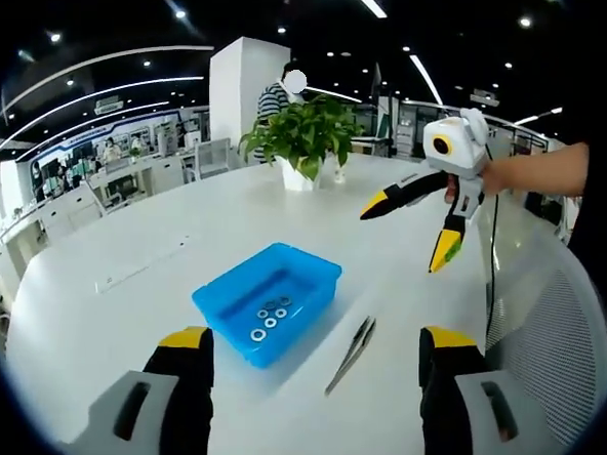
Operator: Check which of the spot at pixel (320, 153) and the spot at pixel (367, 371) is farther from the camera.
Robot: The spot at pixel (320, 153).
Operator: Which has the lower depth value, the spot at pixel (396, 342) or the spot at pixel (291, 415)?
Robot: The spot at pixel (291, 415).
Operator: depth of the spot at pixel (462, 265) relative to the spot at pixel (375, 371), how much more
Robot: Around 0.157 metres.
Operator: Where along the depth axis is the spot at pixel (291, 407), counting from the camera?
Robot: Around 0.158 metres.
